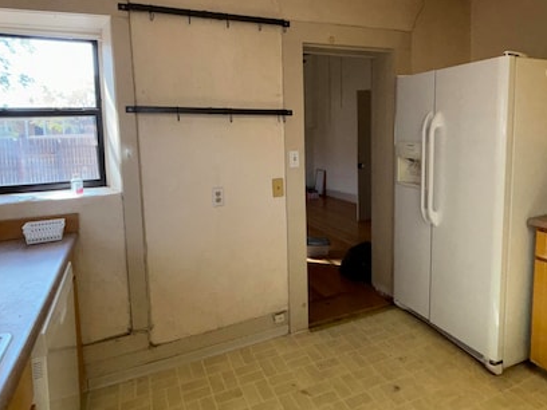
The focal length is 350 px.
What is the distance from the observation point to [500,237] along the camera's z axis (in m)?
2.01

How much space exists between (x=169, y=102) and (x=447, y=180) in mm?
1864

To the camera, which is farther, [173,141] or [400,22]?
[400,22]

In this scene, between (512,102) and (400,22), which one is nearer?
(512,102)

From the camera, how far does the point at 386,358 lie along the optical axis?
7.85 feet

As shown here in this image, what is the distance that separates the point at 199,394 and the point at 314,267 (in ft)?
6.53

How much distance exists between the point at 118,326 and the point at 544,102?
289cm

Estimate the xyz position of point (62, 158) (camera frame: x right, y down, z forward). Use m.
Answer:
(-1.40, -0.32, 2.27)

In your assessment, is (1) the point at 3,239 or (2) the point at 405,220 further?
(2) the point at 405,220

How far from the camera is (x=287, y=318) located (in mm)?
2685

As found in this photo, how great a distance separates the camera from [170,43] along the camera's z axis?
202cm

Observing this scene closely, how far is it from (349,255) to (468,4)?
2.54 m

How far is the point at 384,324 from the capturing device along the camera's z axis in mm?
2763

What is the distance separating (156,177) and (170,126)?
1.09 ft

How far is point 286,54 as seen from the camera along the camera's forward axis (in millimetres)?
2281

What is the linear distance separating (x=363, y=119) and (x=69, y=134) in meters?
4.80

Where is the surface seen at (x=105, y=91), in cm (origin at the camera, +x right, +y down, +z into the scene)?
(-109, -75, 218)

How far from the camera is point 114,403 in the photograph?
2.11 metres

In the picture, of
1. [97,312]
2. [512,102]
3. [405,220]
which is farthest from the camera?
[405,220]

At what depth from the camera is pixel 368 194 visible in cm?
582

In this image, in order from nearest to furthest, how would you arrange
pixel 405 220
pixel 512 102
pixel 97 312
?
pixel 512 102, pixel 97 312, pixel 405 220

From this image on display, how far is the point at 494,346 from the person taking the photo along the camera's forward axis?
2153 millimetres

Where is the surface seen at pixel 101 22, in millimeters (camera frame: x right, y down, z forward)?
(-1039, -1111, 1968)
